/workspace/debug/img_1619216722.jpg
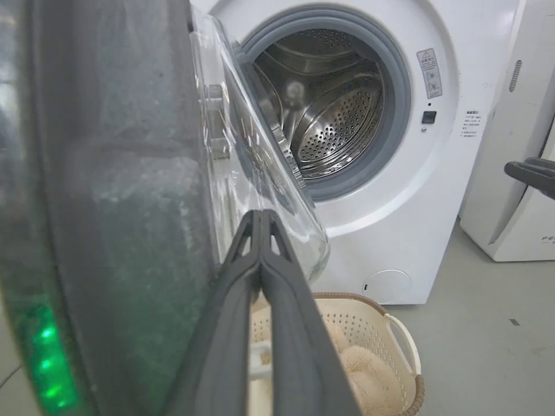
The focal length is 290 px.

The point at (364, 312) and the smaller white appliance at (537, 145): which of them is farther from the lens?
The smaller white appliance at (537, 145).
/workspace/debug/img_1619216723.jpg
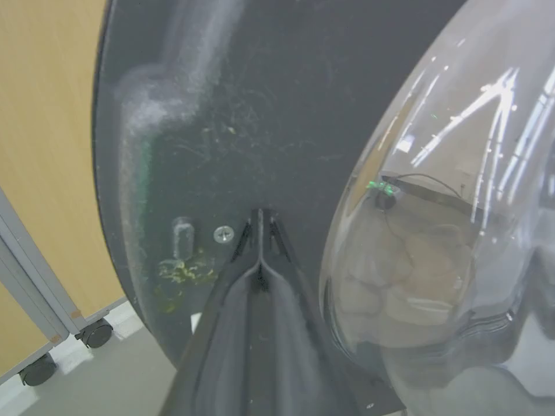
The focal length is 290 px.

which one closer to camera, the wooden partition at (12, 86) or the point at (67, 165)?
The wooden partition at (12, 86).
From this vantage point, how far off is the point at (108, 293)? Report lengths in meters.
0.650 m.
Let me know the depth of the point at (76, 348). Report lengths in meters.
0.657 m.
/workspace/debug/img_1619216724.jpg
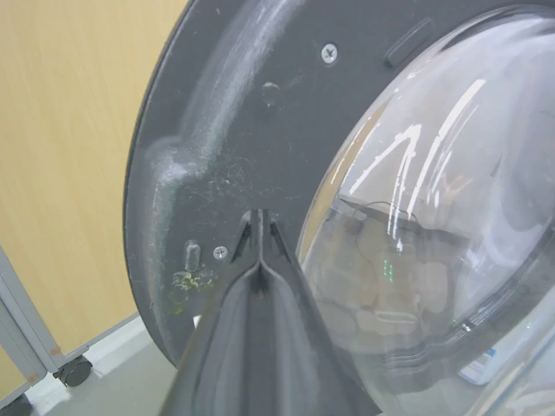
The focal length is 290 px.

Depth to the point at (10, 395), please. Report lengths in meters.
0.554 m.
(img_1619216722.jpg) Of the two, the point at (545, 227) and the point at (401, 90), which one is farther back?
The point at (545, 227).
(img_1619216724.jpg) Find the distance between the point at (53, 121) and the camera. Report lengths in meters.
0.469 m.
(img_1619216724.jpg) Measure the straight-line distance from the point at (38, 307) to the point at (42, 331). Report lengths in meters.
0.062 m.
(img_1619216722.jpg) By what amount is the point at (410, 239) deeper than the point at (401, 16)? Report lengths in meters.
0.189 m.
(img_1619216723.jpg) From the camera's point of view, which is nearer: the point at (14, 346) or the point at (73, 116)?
The point at (73, 116).
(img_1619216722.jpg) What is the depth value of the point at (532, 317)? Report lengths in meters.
0.714 m.
